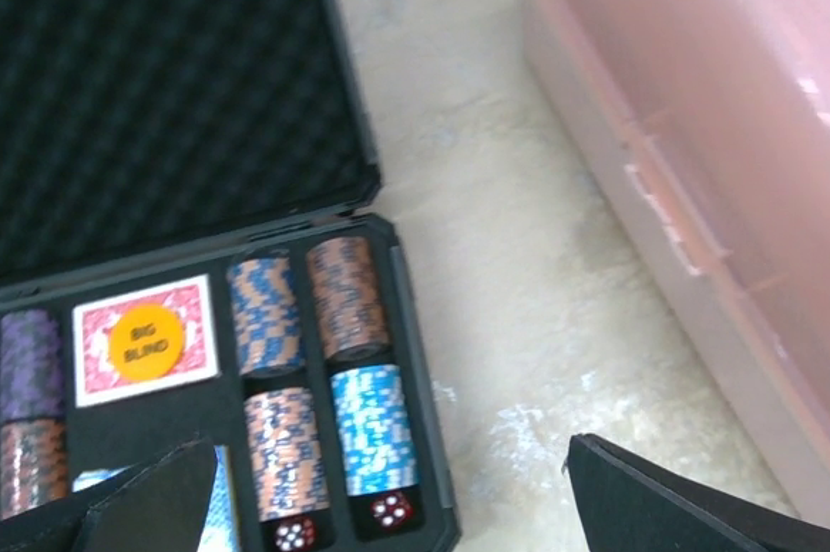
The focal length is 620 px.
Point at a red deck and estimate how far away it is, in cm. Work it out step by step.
Location: (107, 372)
Endpoints: (74, 354), (213, 323)
Apparent size = sqrt((213 - 74)**2 + (354 - 323)**2) = 142 px
Physical size ~ 9.2 cm
Depth = focal length * physical size / apparent size = 620 * 9.2 / 142 = 40.2 cm
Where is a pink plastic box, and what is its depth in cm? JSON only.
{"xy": [812, 201], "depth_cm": 22.9}
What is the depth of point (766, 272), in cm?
26.6
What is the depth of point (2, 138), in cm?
37.4
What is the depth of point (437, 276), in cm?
42.8
